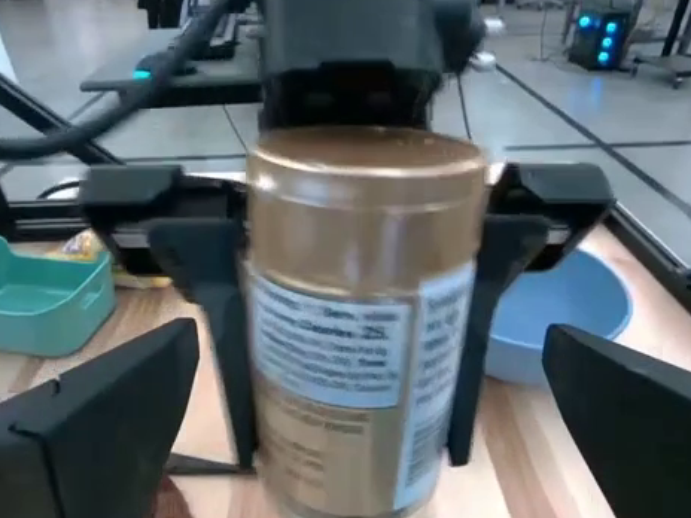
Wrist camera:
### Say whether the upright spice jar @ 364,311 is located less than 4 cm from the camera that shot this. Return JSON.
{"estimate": false}

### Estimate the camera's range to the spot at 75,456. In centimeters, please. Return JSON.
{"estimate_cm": 6.3}

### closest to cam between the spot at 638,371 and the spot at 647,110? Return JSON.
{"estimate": "spot at 638,371"}

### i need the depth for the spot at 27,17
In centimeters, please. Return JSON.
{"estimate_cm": 476.9}

